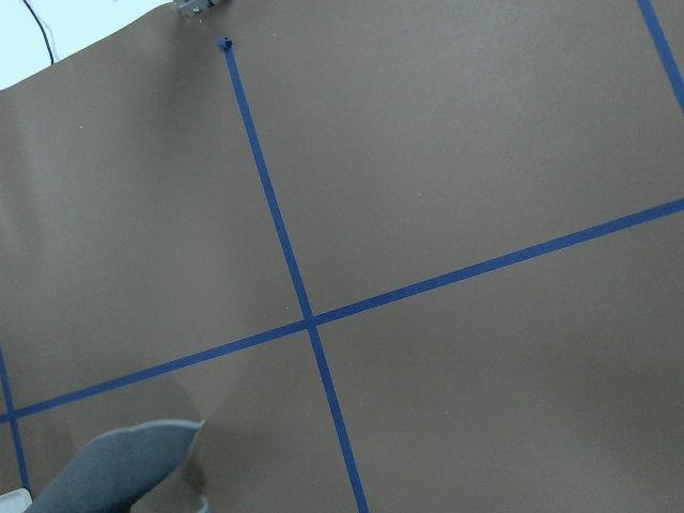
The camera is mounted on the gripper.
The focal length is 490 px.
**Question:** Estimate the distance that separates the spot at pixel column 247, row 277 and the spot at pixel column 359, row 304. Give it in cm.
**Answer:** 12.7

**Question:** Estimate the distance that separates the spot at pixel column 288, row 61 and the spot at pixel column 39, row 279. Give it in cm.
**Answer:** 40.0

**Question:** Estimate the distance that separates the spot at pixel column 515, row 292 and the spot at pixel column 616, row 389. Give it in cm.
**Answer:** 11.9

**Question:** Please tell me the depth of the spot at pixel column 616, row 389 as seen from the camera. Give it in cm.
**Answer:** 43.8

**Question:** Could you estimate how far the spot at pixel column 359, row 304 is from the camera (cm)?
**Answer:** 50.2

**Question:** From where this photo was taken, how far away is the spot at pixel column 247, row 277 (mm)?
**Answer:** 535

